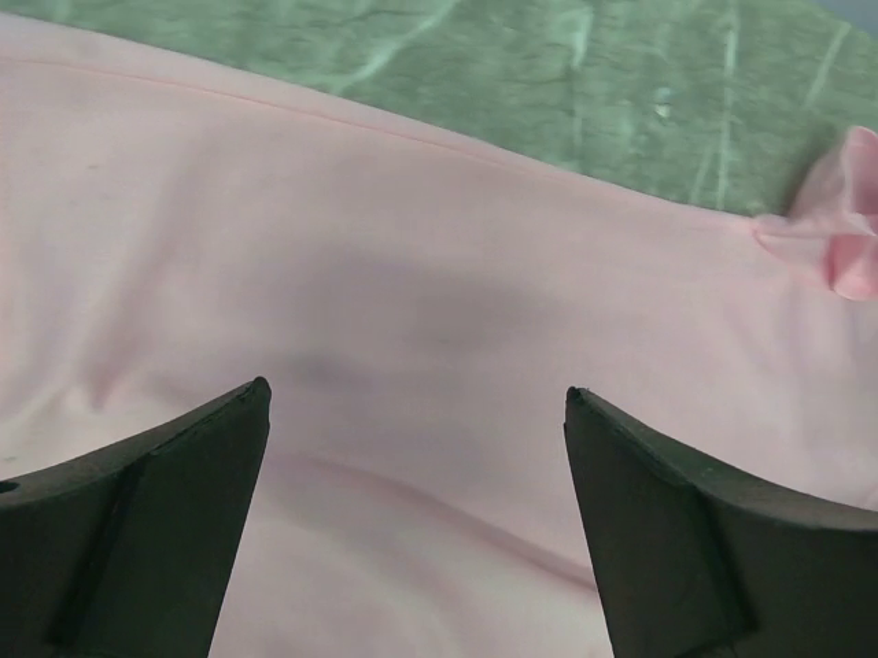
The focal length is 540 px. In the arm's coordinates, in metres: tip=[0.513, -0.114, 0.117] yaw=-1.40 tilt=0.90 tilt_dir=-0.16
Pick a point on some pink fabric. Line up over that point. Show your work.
Pink fabric: pixel (214, 226)
Spot straight below the gripper: (343, 362)
Error right in the picture ≈ -0.053 m
Error up in the picture ≈ 0.057 m
Picture right, in the arm's axes = (cos(yaw), sin(yaw)) = (cos(-1.40), sin(-1.40)) = (0.170, -0.985)
Picture up, in the arm's axes = (-sin(yaw), cos(yaw)) = (0.985, 0.170)
Move = error right × picture right + error up × picture up = -0.053 × (0.170, -0.985) + 0.057 × (0.985, 0.170) = (0.047, 0.062) m
New position = tip + move = (0.513, -0.114) + (0.047, 0.062) = (0.560, -0.052) m
Length of the move = √(0.047² + 0.062²) = 0.078 m
Already lined up (within 0.02 m)? 0.078 ≥ 0.02, so no
